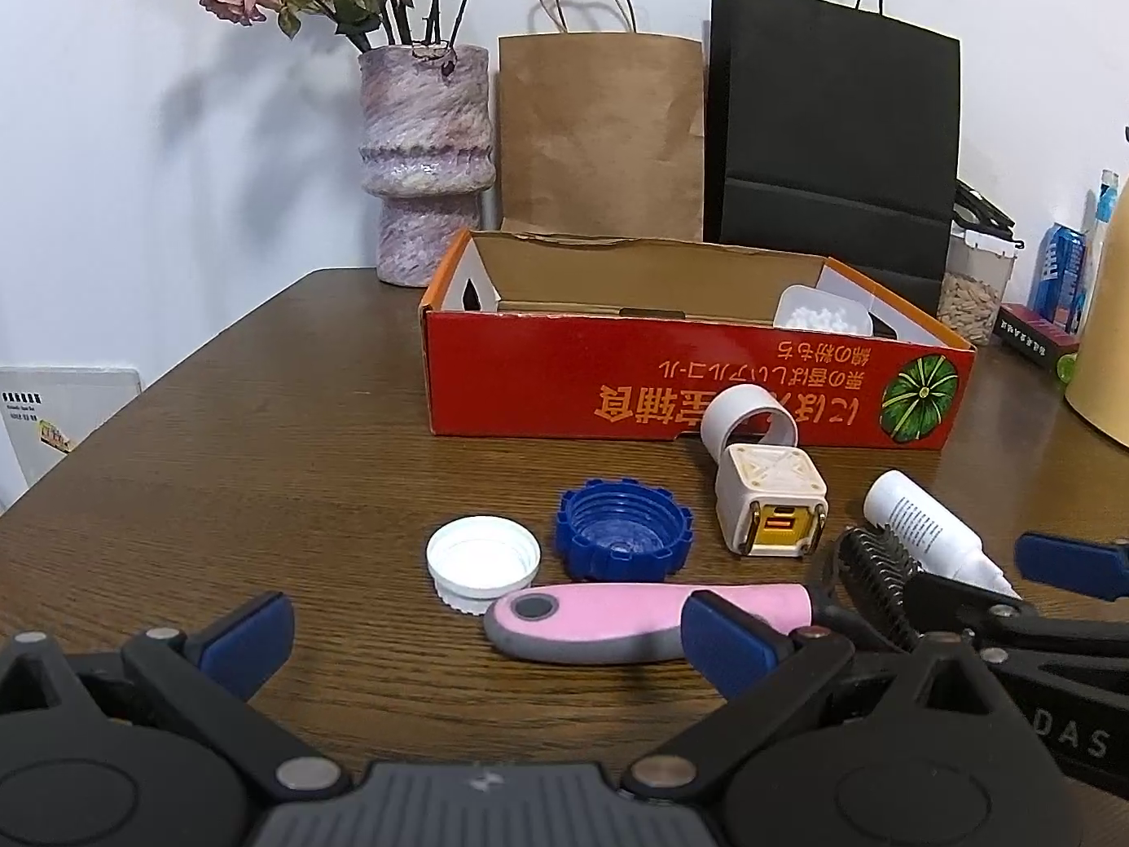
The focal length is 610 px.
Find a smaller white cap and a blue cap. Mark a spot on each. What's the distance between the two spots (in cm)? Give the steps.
Smaller white cap: at (485, 559), depth: about 21.8 cm
Blue cap: at (623, 531), depth: about 23.5 cm
Gap in the image plane: about 5.5 cm
Depth gap = 23.5 - 21.8 = 1.7 cm
Distance = sqrt(gap in the image plane^2 + depth gap^2) = sqrt(5.5^2 + 1.7^2) = 5.8 cm
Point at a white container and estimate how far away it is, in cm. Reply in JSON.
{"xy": [823, 315], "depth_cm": 35.2}
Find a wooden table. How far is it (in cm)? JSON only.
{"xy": [297, 433], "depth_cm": 33.6}
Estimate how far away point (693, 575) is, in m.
0.23
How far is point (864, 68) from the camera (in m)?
0.41
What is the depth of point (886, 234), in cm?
47.7
